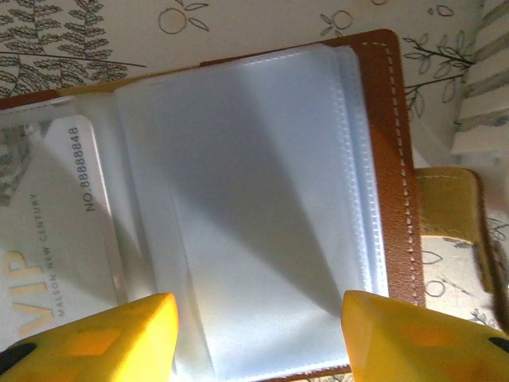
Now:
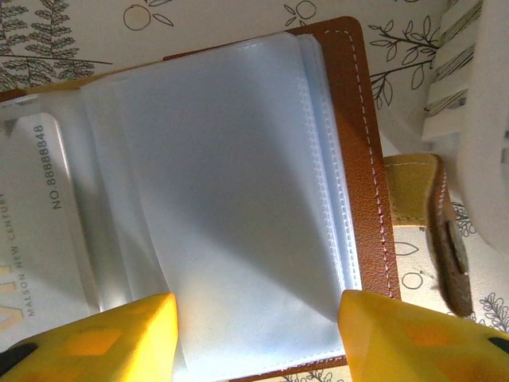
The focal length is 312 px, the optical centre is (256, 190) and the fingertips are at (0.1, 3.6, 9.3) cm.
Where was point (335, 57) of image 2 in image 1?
[371, 69]
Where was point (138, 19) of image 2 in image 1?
[174, 23]
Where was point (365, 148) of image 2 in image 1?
[397, 159]
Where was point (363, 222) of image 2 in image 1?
[392, 232]
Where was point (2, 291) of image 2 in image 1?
[33, 291]
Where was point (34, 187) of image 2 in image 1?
[68, 189]
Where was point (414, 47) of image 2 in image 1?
[447, 61]
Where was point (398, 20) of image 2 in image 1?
[432, 33]
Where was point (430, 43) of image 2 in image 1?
[463, 57]
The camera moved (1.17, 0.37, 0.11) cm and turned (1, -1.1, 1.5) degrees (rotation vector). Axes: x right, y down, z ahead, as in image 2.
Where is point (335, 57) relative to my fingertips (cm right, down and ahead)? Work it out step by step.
Match in image 1: (371, 69)
Lens distortion: small
Corrected for the turn = (371, 69) rotated by (-1, 1.1, -1.5) degrees = (374, 71)
Parallax in x = 374 - 335 = 39 px
Pixels from centre = 374 - 256 = 118 px
Depth = (focal length · move right - pixels from centre · move ahead) / parallax = (312 · 1.17 - 118 · 0.11) / 39 = (365.04 - 12.98) / 39 = 352.06 / 39 = 9.0 cm
Right of the camera = (x - centre x) · depth / focal length = (335 - 256) · 9.0 / 312 = 2.3 cm
Down from the camera = (y - centre y) · depth / focal length = (57 - 190) · 9.0 / 312 = -3.8 cm
Offset = (right, down, depth) - fingertips = (2.3, -3.8, 9.0) - (0.1, 3.6, 9.3) = (2.2, -7.4, -0.3) cm
Between the fingers? no
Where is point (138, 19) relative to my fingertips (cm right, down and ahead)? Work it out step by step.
Match in image 1: (174, 23)
Lens distortion: small
Corrected for the turn = (174, 23) rotated by (-1, 1.1, -1.5) degrees = (177, 33)
Parallax in x = 177 - 138 = 39 px
Pixels from centre = 177 - 256 = -79 px
Depth = (focal length · move right - pixels from centre · move ahead) / parallax = (312 · 1.17 - (-79) · 0.11) / 39 = (365.04 - (-8.69)) / 39 = 373.73 / 39 = 9.6 cm
Right of the camera = (x - centre x) · depth / focal length = (138 - 256) · 9.6 / 312 = -3.6 cm
Down from the camera = (y - centre y) · depth / focal length = (19 - 190) · 9.6 / 312 = -5.3 cm
Offset = (right, down, depth) - fingertips = (-3.6, -5.3, 9.6) - (0.1, 3.6, 9.3) = (-3.7, -8.9, 0.3) cm
Between the fingers? no
